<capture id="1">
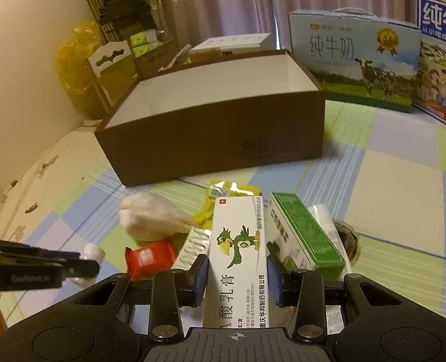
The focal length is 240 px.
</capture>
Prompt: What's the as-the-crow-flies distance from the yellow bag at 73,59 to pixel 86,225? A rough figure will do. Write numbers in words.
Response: one hundred thirty-five centimetres

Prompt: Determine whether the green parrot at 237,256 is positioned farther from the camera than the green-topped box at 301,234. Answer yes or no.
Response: no

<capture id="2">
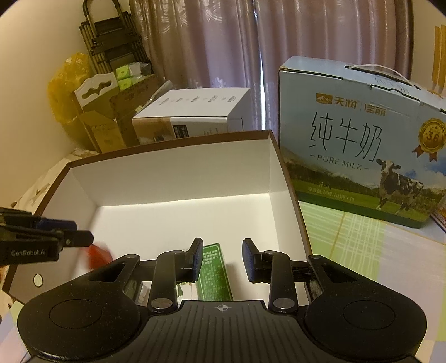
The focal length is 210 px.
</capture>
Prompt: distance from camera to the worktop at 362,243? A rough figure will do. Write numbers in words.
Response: twenty-five centimetres

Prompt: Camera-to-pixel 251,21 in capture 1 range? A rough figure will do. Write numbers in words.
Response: one hundred thirty-three centimetres

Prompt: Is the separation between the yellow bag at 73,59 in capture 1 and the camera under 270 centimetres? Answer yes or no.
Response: yes

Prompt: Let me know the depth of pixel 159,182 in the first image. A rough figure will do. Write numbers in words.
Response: forty-one centimetres

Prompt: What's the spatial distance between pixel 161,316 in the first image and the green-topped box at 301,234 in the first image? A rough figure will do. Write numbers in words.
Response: fifteen centimetres

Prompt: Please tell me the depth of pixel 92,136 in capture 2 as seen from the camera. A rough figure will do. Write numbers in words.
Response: one hundred eight centimetres

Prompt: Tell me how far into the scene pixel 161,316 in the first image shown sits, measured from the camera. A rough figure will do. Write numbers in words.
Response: six centimetres

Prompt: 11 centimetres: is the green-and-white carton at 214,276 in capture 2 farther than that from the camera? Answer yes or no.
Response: yes

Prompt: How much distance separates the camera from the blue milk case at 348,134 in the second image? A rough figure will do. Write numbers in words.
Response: twenty-one centimetres

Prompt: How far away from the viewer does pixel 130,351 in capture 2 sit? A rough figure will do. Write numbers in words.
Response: four centimetres

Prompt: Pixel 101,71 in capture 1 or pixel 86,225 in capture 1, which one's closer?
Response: pixel 86,225 in capture 1

